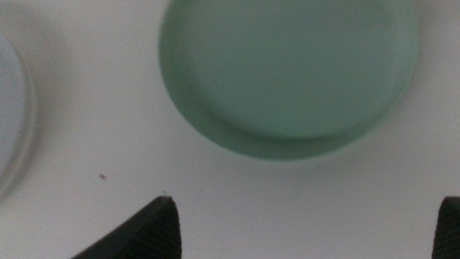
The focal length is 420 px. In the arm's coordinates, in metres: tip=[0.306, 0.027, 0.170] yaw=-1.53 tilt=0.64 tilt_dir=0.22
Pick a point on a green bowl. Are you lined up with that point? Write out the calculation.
Green bowl: at (289, 39)
Where the gripper would land if lowered vertically: (327, 232)
Gap right in the picture: about -0.026 m
Gap up in the picture: about 0.143 m
Picture right, in the arm's axes = (cos(yaw), sin(yaw)) = (cos(-1.53), sin(-1.53)) = (0.041, -0.999)
Picture up, in the arm's axes = (-sin(yaw), cos(yaw)) = (0.999, 0.041)
Move = gap right * picture right + gap up * picture up = -0.026 * (0.041, -0.999) + 0.143 * (0.999, 0.041) = (0.142, 0.032) m
Target = tip + move = (0.306, 0.027) + (0.142, 0.032) = (0.448, 0.059) m
Distance to move = sqrt(0.142^2 + 0.032^2) = 0.146 m
Lined up (within 0.02 m)? 0.146 >= 0.02, so no
